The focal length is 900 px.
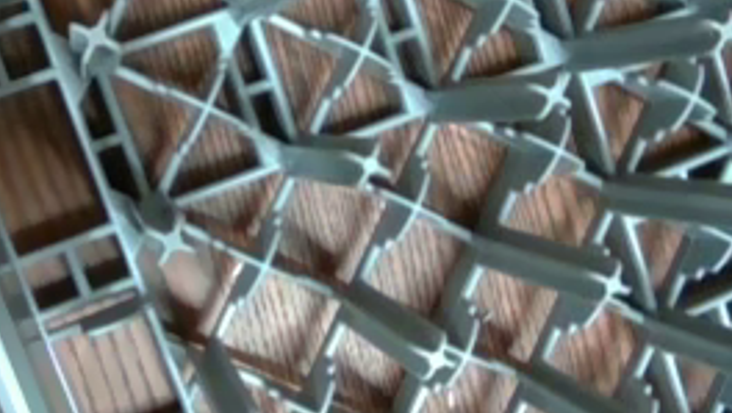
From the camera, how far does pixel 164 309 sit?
29.5 centimetres

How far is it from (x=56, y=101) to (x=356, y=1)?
0.104 meters

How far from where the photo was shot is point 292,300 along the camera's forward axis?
12.24 inches

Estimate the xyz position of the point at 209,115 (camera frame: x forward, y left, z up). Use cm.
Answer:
(28.9, 5.1, 3.0)

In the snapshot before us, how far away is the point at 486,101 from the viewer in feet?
0.970

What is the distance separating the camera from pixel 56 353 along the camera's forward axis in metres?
0.283

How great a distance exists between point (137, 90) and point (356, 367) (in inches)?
4.81

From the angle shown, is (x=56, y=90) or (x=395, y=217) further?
(x=395, y=217)

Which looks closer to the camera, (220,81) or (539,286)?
(220,81)

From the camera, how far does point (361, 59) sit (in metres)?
0.299

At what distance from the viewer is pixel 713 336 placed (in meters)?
0.332

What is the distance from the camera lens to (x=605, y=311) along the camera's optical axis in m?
0.344

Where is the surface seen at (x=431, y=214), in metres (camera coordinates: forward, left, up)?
(0.318, -0.022, -0.003)

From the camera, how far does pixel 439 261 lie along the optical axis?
0.326m

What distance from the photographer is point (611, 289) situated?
29.7 centimetres

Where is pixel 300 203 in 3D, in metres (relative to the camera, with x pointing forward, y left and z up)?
(0.306, 0.023, 0.001)

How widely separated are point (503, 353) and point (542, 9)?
12.4 cm

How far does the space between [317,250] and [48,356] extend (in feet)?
0.315

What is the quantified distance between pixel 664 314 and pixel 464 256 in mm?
79

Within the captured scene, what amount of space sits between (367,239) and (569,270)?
0.221ft

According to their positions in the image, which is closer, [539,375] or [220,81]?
[220,81]
